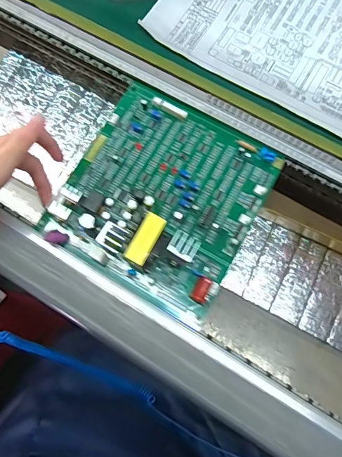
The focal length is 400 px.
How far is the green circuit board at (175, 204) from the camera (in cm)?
37.0
